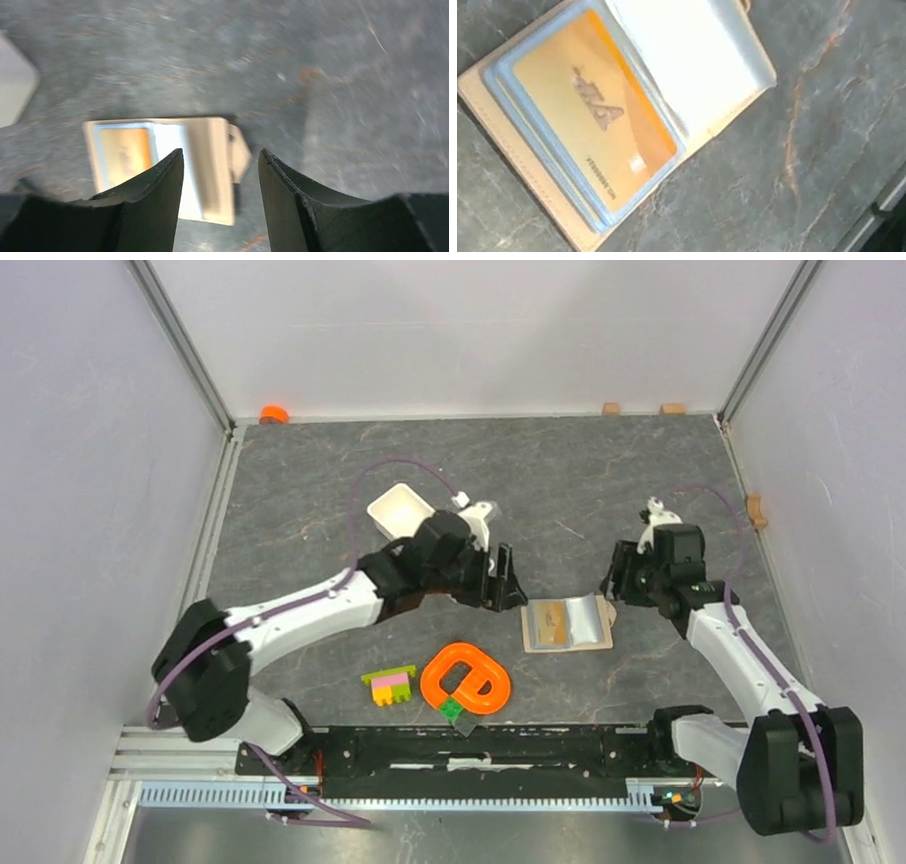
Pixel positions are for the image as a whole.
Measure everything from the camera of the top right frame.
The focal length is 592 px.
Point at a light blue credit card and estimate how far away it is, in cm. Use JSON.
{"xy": [504, 84], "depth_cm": 25.2}
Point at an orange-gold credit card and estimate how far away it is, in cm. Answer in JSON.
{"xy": [597, 111], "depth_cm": 27.9}
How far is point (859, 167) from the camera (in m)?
0.417
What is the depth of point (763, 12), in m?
0.356
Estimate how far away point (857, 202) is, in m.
0.418
